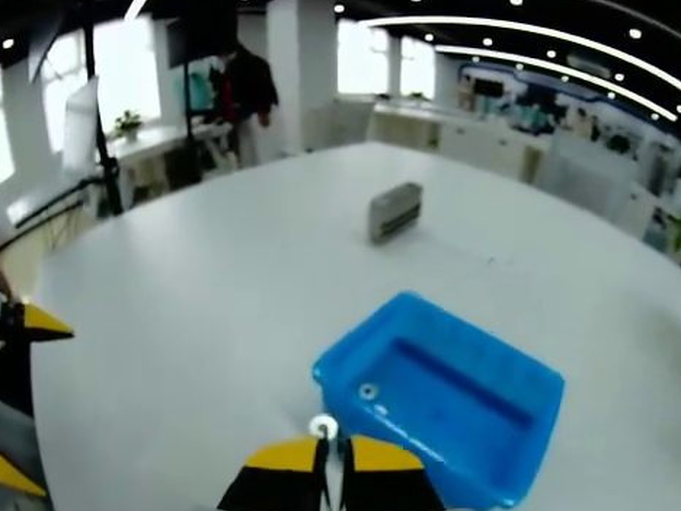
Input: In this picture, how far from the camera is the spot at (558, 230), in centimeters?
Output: 54 cm
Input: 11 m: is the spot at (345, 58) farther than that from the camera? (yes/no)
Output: No
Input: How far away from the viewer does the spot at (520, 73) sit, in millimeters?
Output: 3832 mm
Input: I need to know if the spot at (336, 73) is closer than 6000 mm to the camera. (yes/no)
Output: Yes
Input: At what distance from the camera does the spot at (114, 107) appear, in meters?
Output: 2.65 m
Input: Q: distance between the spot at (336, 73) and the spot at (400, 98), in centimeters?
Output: 182 cm
